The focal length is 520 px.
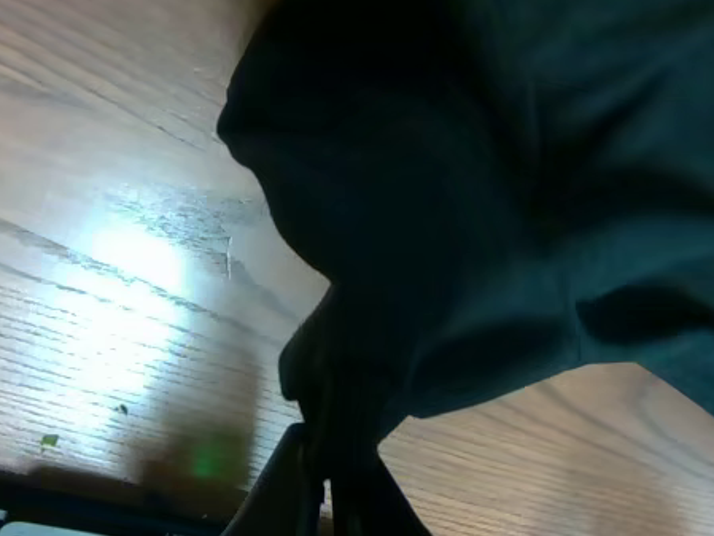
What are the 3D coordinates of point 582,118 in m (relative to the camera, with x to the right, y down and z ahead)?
(0.120, -0.080, 0.282)

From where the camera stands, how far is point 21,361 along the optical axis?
9.86 inches

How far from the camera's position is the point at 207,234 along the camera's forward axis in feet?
0.830

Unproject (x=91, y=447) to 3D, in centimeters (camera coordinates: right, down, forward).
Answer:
(-14.7, 9.9, 27.5)

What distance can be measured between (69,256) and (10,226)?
29 mm

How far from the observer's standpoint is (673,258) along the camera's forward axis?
0.324 m

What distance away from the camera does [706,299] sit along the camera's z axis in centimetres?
34.7

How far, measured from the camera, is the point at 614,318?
0.331 meters

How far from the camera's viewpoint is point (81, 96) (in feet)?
0.719

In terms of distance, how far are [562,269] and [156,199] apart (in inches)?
8.85

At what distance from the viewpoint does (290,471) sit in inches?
2.83

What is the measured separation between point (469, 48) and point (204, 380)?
21.9cm

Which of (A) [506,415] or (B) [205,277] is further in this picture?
(A) [506,415]

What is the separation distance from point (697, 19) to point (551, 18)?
0.083 metres

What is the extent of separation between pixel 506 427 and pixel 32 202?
0.992 feet

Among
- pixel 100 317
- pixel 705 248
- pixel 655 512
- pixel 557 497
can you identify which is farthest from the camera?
pixel 655 512

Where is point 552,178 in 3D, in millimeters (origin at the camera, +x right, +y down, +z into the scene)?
(107, -49, 292)

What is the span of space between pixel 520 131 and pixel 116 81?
0.200 metres

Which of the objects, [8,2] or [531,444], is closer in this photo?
[8,2]

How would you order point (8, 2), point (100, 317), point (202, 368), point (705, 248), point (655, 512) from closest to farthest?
point (8, 2), point (100, 317), point (202, 368), point (705, 248), point (655, 512)

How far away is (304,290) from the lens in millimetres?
276

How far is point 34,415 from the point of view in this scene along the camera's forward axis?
0.261m

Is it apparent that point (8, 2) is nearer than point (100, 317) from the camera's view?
Yes
